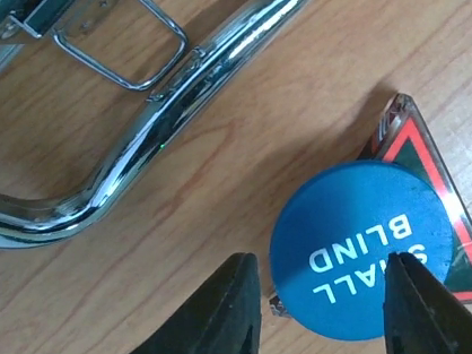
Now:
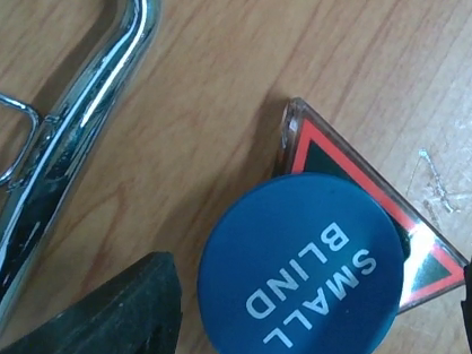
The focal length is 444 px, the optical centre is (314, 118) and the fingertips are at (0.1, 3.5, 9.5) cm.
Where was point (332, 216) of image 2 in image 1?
[404, 209]
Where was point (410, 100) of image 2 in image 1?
out of view
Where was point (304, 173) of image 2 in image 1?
[392, 165]
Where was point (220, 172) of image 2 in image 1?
[317, 137]
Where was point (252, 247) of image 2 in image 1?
[330, 211]
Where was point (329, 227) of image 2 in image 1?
[398, 217]
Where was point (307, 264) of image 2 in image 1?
[370, 241]
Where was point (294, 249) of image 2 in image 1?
[364, 225]
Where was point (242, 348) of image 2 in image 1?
[293, 289]
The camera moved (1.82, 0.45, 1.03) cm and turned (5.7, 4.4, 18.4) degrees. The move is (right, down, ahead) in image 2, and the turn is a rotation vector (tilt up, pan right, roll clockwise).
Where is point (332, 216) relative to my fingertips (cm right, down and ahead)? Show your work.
Match in image 1: (404, 209)
Lens distortion: small
With the camera's turn undone = (404, 209) rotated by (-5.7, -4.4, -18.4) degrees = (402, 225)
Disparity in x = 402 - 332 = 70 px
Pixels from centre = 402 - 314 = 88 px
Depth = (focal length · move right - pixels from centre · move ahead) / disparity = (444 · 1.82 - 88 · 1.03) / 70 = (808.08 - 90.64) / 70 = 717.44 / 70 = 10.2 cm
Right of the camera = (x - centre x) · depth / focal length = (332 - 314) · 10.2 / 444 = 0.4 cm
Down from the camera = (y - centre y) · depth / focal length = (216 - 118) · 10.2 / 444 = 2.3 cm
From the fingertips = (right, down, depth) - fingertips = (0.4, 2.3, 10.2) - (0.1, 3.5, 9.5) = (0.3, -1.2, 0.7) cm
Between the fingers? maybe
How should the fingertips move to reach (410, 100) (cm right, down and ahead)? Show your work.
Match in image 1: out of view, so can't triangulate
Depth ≈ 12.2 cm
Right of the camera = (x - centre x) · depth / focal length = (410 - 314) · 12.2 / 444 = 2.6 cm
Down from the camera = (y - centre y) · depth / focal length = (100 - 118) · 12.2 / 444 = -0.5 cm
From the fingertips = (right, down, depth) - fingertips = (2.6, -0.5, 12.2) - (0.1, 3.5, 9.5) = (2.5, -4.0, 2.7) cm
Between the fingers? no
